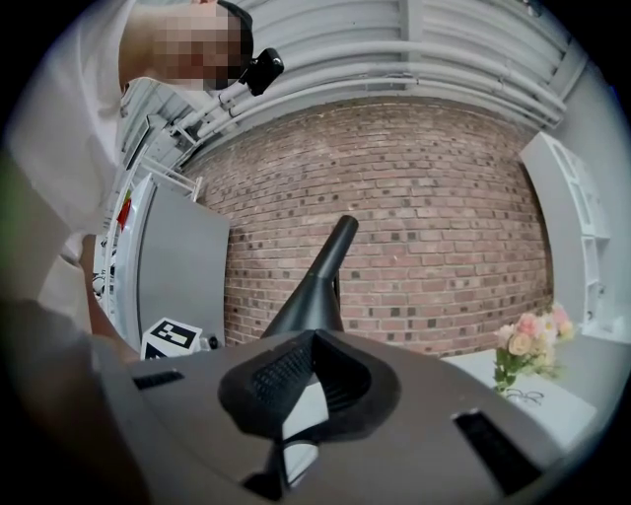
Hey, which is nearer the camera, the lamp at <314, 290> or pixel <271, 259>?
The lamp at <314, 290> is closest.
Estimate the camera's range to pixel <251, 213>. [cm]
About 93.0 centimetres.
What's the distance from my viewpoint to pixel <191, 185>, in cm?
About 110.0 centimetres.
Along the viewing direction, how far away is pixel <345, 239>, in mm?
Looks like 266 millimetres.
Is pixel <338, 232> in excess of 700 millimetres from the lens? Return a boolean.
False
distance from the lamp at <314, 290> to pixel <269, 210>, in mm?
Looks like 803 millimetres.
